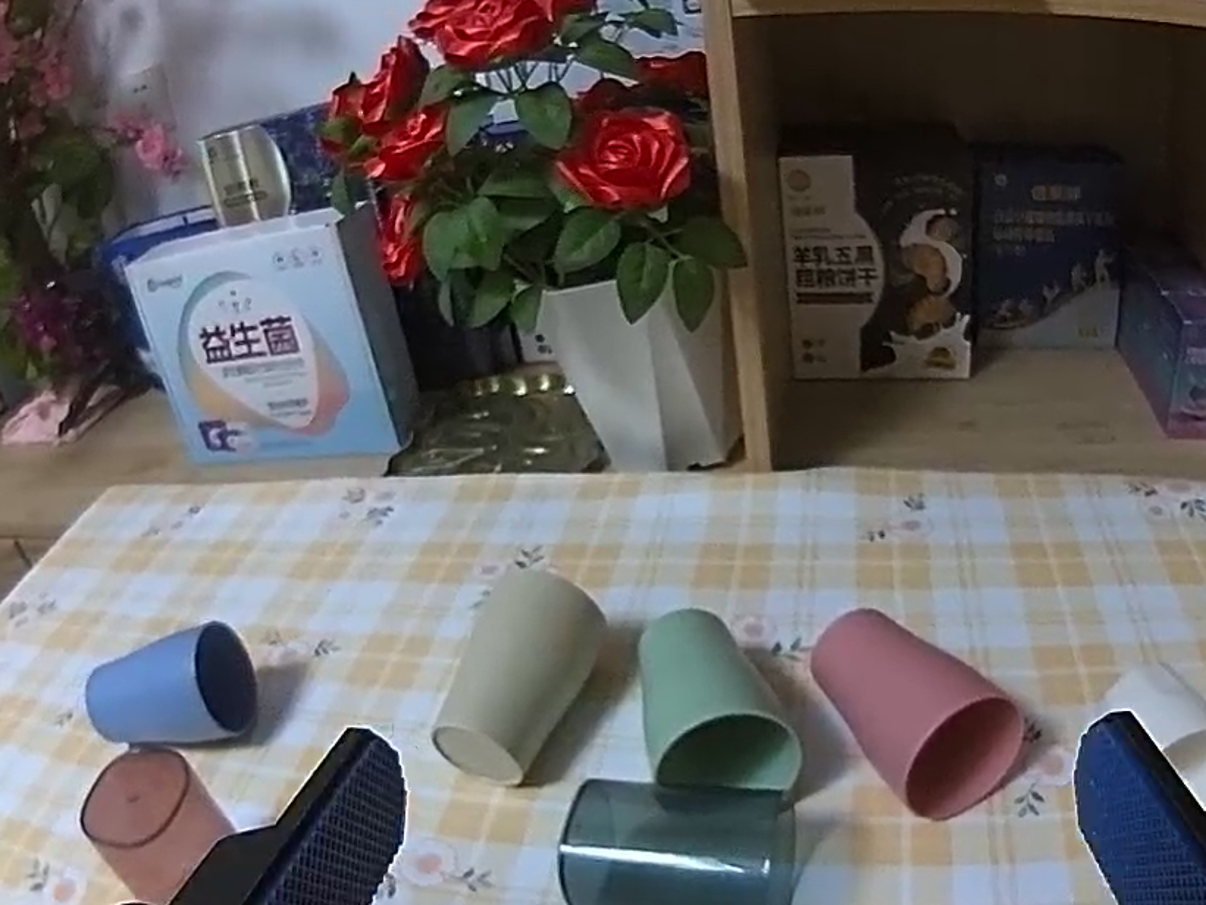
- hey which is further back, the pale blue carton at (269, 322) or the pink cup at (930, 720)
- The farther one is the pale blue carton.
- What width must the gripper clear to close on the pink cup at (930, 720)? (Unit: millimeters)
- Close to 63 mm.
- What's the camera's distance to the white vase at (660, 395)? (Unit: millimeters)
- About 689 mm from the camera.
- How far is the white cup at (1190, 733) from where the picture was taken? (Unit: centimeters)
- I'd say 36.7 cm.
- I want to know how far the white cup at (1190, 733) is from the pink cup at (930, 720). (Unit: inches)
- 4.9 in
